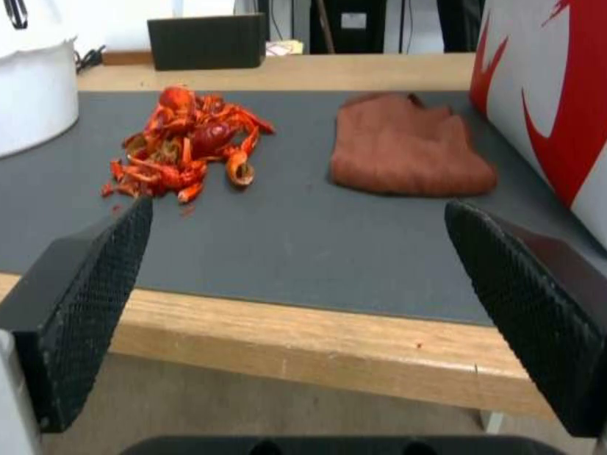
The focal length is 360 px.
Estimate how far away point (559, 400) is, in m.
0.080
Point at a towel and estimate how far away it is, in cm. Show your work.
Position in the image: (397, 145)
Edges: (336, 139), (473, 148)
Apparent span = √((473 − 336)² + (148 − 139)²) = 137 px
Actual span ≈ 14.4 cm
Distance from the camera = focal length × actual span / apparent span = 360 × 14.4 / 137 = 37.8 cm
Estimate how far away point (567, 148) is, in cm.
29.7
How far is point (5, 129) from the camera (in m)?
0.475
